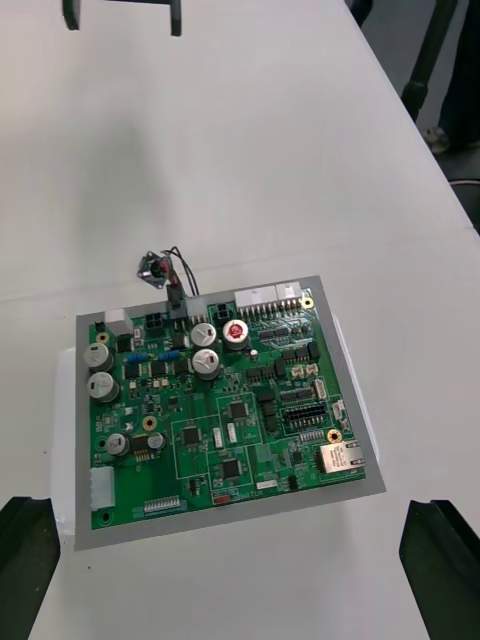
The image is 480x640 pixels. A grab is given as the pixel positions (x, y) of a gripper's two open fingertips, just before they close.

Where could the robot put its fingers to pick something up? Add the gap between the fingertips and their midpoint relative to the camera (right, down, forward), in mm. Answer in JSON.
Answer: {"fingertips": [[74, 493], [132, 483]], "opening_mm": 36, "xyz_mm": [-83, 106, 247]}

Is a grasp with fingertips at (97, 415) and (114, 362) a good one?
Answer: No

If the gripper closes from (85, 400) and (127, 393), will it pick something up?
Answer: Yes

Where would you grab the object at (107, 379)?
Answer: [[70, 403], [142, 376]]

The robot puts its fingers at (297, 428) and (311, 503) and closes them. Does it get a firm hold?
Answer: No

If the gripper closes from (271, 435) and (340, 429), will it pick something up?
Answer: No

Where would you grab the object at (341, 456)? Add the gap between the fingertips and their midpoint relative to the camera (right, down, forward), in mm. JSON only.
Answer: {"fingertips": [[329, 427], [346, 490]], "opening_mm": 39, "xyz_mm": [66, 87, 248]}

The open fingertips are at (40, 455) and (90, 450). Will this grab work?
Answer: No

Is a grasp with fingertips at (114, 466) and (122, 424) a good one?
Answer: Yes

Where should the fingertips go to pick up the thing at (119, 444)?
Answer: [[96, 446], [146, 443]]

